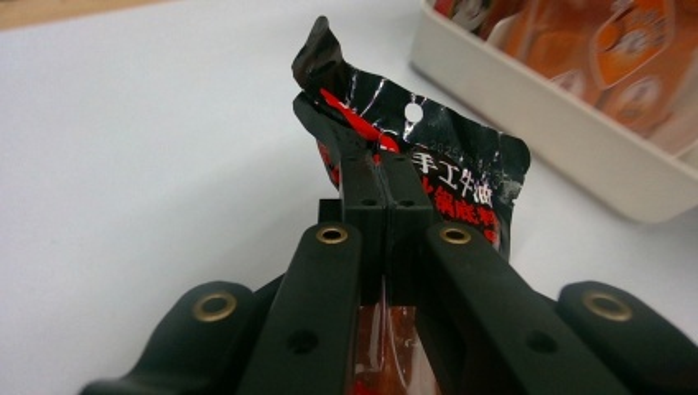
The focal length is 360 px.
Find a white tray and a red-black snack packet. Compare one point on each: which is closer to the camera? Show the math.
White tray: at (641, 180), depth ≈ 21.0 cm
Red-black snack packet: at (471, 160), depth ≈ 13.6 cm
Depths: 13.6 < 21.0
Answer: red-black snack packet
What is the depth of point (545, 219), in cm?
22.3
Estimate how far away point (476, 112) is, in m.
0.272
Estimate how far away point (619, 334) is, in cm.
5.3
